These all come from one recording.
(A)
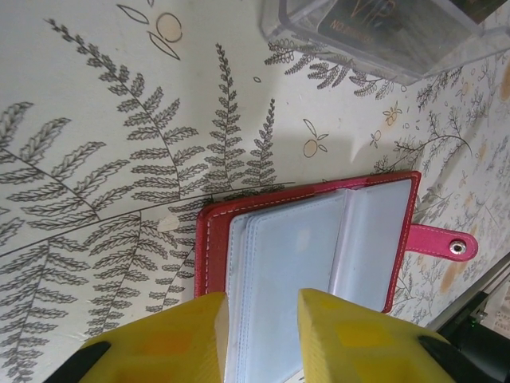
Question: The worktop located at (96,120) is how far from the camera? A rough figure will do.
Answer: ~8 centimeters

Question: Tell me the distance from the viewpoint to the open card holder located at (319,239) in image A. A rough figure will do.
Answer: ~14 centimeters

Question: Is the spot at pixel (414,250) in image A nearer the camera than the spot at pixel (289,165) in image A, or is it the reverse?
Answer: The spot at pixel (289,165) in image A

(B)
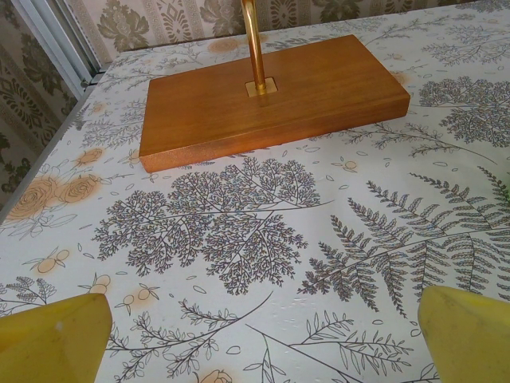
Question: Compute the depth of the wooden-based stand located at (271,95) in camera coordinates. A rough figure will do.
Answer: ~26 centimeters

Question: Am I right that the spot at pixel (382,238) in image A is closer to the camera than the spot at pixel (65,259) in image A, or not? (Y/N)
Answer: N

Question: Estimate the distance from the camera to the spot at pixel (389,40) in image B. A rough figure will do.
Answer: ~33 centimeters

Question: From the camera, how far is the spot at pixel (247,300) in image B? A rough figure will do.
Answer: ~17 centimeters

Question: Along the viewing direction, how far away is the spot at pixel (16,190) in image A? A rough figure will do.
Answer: ~7 centimeters

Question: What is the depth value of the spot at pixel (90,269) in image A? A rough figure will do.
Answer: ~9 centimeters

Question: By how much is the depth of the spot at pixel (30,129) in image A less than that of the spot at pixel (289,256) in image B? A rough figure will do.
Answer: 11 centimeters

